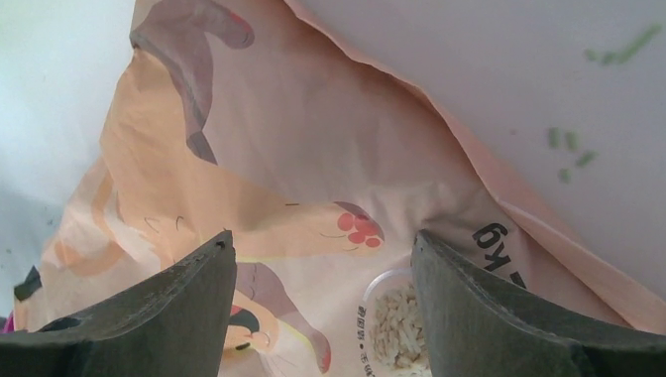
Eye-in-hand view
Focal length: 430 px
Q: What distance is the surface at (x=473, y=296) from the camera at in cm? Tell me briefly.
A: It's 9.1 centimetres away.
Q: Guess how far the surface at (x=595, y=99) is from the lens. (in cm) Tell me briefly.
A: Close to 12.9 centimetres.
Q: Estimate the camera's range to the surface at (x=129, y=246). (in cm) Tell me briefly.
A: I'd estimate 20.4 centimetres.
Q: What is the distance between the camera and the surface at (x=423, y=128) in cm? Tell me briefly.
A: It's roughly 14.2 centimetres from the lens.
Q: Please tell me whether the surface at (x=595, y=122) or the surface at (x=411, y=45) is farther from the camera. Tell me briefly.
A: The surface at (x=411, y=45) is further away.
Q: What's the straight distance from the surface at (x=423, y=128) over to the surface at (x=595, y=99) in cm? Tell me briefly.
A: Somewhere around 5.1 centimetres.
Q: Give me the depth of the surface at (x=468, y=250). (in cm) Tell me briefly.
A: Approximately 14.2 centimetres.
